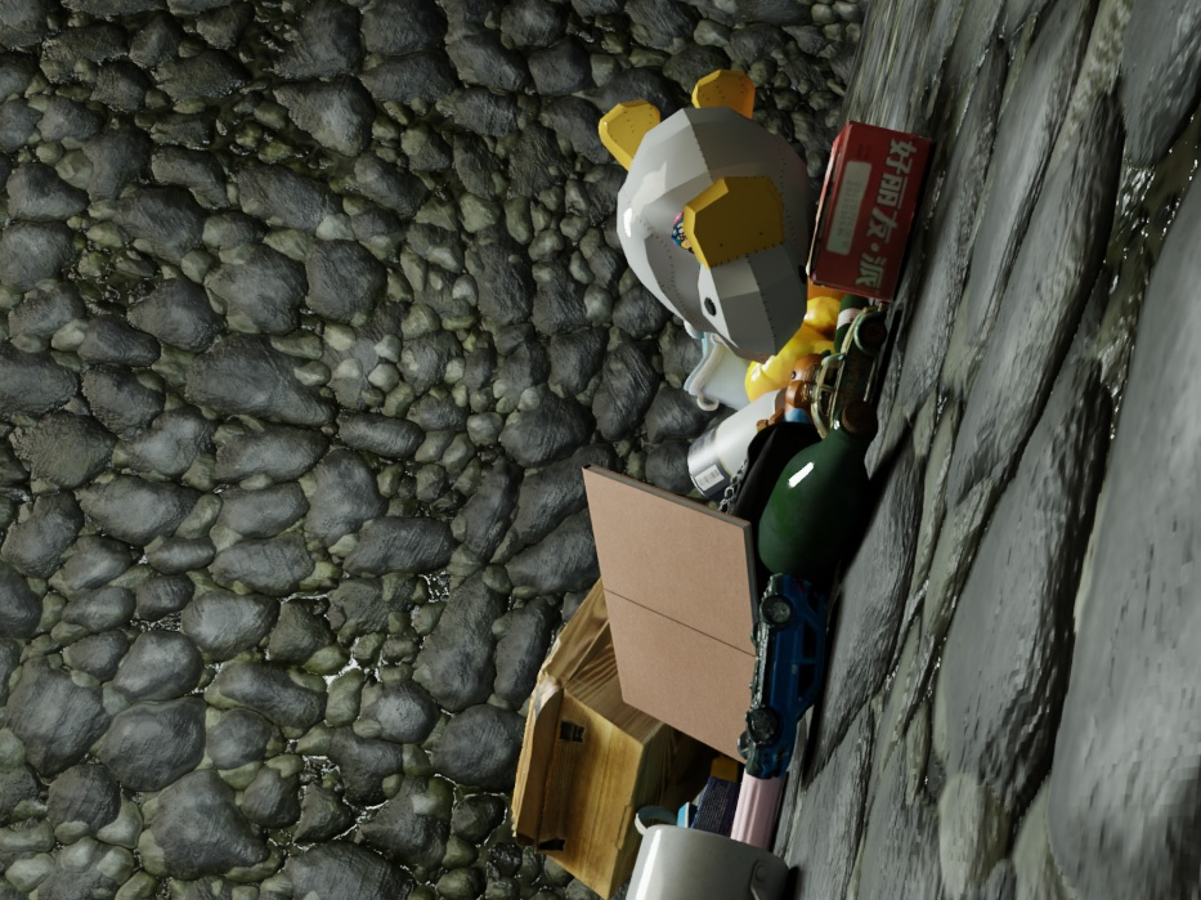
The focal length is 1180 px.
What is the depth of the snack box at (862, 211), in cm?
89.7
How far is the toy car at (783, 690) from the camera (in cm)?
69.1
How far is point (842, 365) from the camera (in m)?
0.748
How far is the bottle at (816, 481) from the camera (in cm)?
66.6
